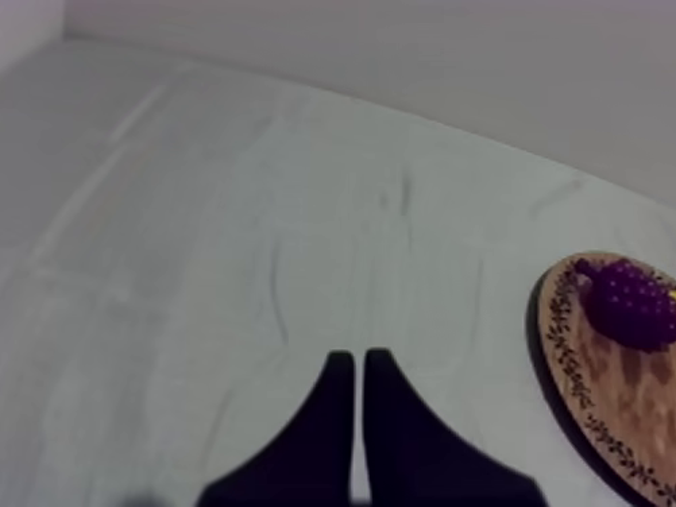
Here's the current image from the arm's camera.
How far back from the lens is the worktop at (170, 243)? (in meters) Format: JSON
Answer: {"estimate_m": 0.392}
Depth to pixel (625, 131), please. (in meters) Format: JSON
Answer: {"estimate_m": 0.641}
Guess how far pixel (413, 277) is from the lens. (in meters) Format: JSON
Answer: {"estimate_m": 0.431}
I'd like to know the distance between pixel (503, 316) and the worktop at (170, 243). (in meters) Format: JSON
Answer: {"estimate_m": 0.275}
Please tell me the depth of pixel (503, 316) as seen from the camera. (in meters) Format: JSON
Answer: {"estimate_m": 0.417}
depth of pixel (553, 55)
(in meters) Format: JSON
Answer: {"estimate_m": 0.598}
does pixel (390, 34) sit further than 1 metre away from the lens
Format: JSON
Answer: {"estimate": false}
